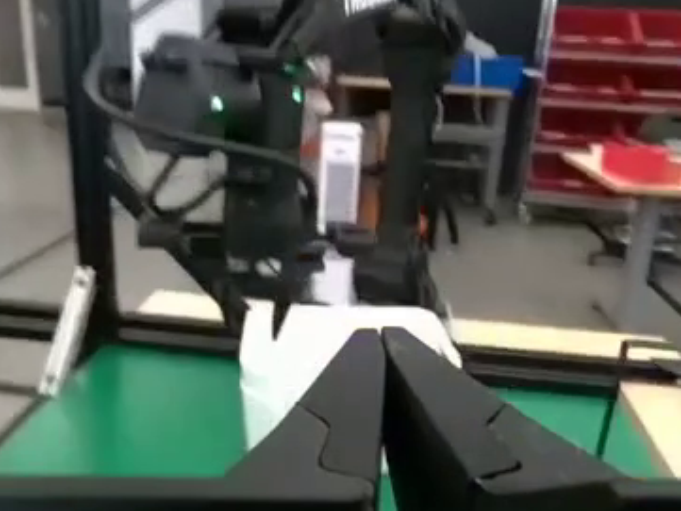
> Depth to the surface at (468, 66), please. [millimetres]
3810 millimetres
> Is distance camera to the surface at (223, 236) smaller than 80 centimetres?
yes
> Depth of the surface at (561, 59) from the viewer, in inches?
148.3 inches
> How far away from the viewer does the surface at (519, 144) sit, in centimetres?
397.5 centimetres
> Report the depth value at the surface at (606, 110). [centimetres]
376.1 centimetres
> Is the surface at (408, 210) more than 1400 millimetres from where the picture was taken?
no
